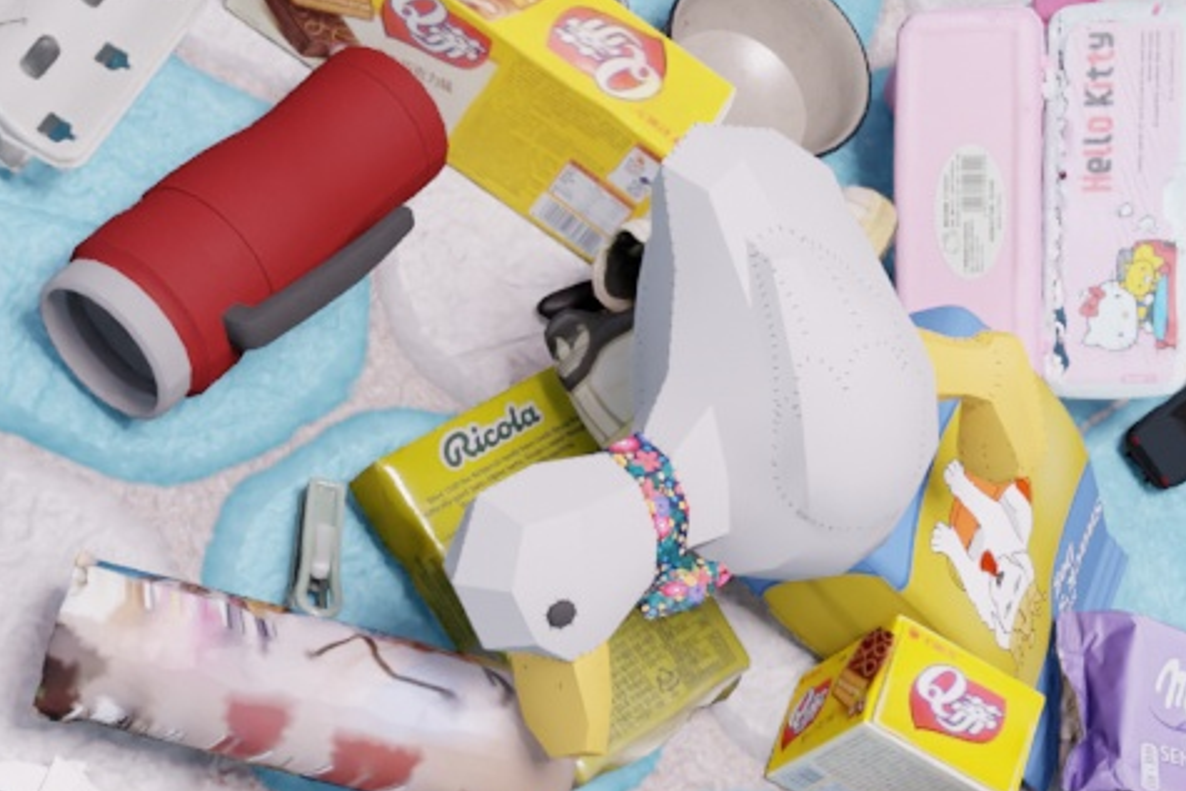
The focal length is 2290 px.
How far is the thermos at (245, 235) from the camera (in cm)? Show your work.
Edges: (70, 371), (438, 103)
Actual size across the view ≈ 20.7 cm
Apparent size = sqrt((438 - 70)^2 + (371 - 103)^2) = 455 px
Depth = focal length * actual size / apparent size = 2290 * 20.7 / 455 = 104.2 cm
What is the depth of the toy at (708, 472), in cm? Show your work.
Edges: (848, 212), (557, 731)
Actual size across the view ≈ 24.5 cm
Apparent size = sqrt((848 - 557)^2 + (731 - 212)^2) = 595 px
Depth = focal length * actual size / apparent size = 2290 * 24.5 / 595 = 94.3 cm
